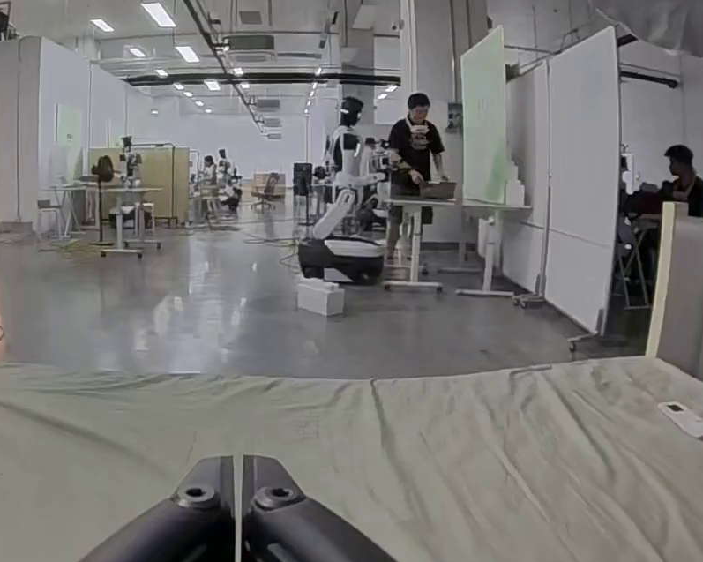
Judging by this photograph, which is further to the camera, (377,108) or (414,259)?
(377,108)

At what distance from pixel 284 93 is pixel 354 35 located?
4.545ft

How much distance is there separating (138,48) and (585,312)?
7098 mm

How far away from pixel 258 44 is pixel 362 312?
5344mm

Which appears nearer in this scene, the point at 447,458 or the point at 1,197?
the point at 447,458

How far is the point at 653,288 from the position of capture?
3894 millimetres

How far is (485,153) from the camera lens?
4.196 meters

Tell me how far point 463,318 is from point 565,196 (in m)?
1.073

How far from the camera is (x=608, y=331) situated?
3113mm

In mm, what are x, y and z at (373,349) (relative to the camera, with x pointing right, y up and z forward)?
(124, -369, 2707)

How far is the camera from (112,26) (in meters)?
6.580

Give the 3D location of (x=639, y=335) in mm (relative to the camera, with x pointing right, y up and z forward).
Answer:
(1913, -379, 3029)

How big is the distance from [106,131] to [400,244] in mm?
4959

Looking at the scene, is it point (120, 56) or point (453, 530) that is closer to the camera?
point (453, 530)

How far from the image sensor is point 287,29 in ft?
23.198

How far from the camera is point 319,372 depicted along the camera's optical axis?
7.701 ft

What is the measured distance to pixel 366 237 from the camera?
14.293 ft

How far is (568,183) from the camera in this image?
317.2cm

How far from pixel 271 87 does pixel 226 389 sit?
664.8 centimetres

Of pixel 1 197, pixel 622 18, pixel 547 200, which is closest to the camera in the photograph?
pixel 622 18

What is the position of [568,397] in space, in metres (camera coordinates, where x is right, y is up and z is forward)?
(0.455, -0.240, 0.983)

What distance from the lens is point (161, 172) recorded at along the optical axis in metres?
6.438

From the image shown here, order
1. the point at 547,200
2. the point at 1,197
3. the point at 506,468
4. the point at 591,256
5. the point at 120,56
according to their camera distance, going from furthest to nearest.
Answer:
the point at 120,56
the point at 1,197
the point at 547,200
the point at 591,256
the point at 506,468
